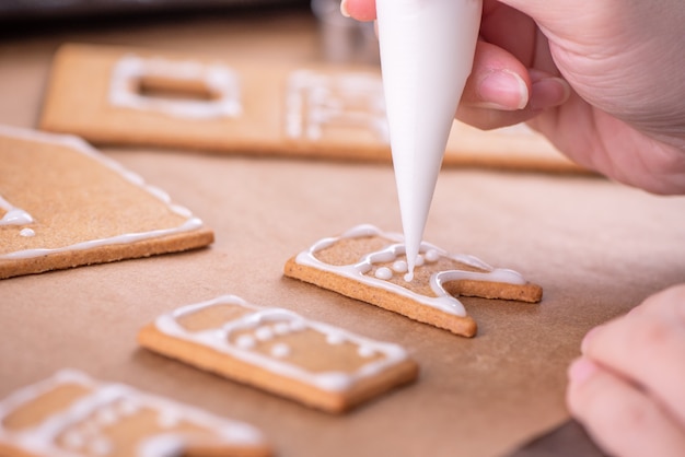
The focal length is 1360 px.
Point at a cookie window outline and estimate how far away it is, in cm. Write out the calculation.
Position in the image: (180, 73)
Edges: (111, 79), (240, 94)
Span in pixels = sqrt((240 - 111)^2 + (94 - 79)^2) = 130 px
True span: about 3.6 cm
Distance = focal length * true span / span in pixels = 1360 * 3.6 / 130 = 37.7 cm
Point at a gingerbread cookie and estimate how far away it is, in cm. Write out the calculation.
Position in the image: (251, 109)
Edges: (49, 83), (575, 166)
Span in pixels = sqrt((575 - 49)^2 + (166 - 83)^2) = 533 px
True span: about 14.2 cm
Distance = focal length * true span / span in pixels = 1360 * 14.2 / 533 = 36.2 cm
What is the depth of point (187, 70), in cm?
38.4
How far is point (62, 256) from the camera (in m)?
0.273
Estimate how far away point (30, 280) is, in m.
0.269
